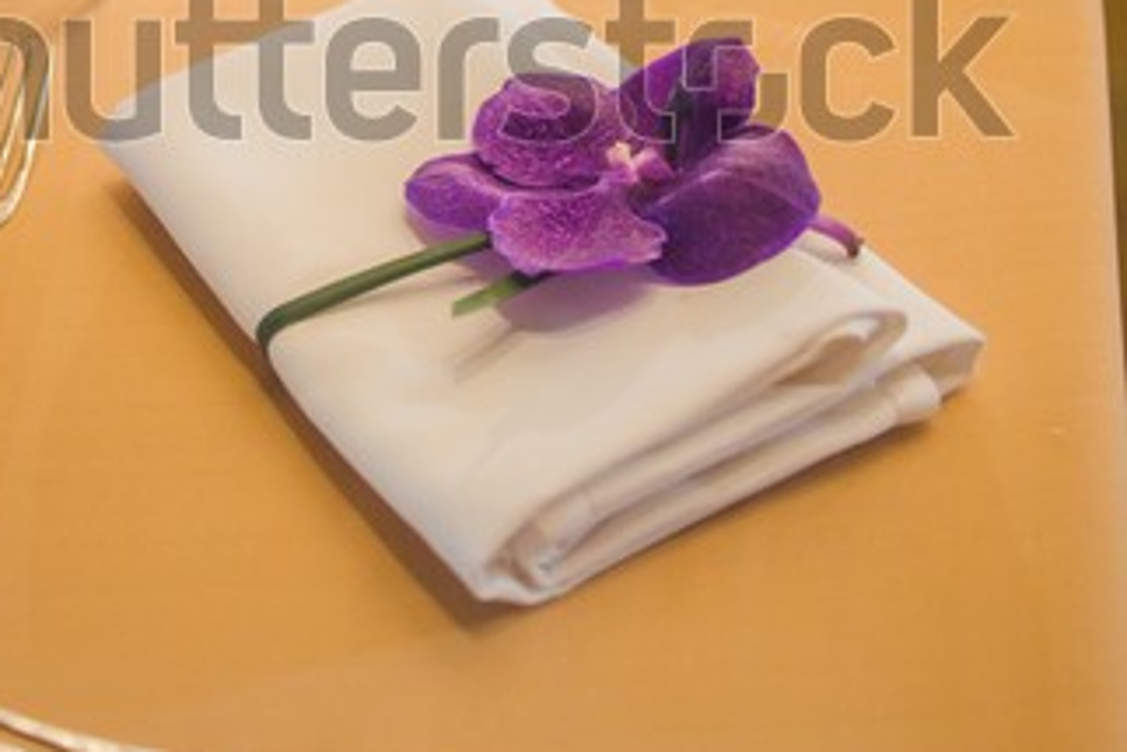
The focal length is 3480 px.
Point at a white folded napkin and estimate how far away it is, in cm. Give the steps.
Position in the image: (537, 369)
Opposite edges: (145, 96), (803, 466)
Apparent span = sqrt((803 - 145)^2 + (466 - 96)^2) = 755 px
Physical span ≈ 14.8 cm
Distance from the camera = focal length * physical span / apparent span = 3480 * 14.8 / 755 = 68.2 cm
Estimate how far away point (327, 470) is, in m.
0.69
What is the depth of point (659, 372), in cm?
66.6
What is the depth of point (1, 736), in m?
0.63
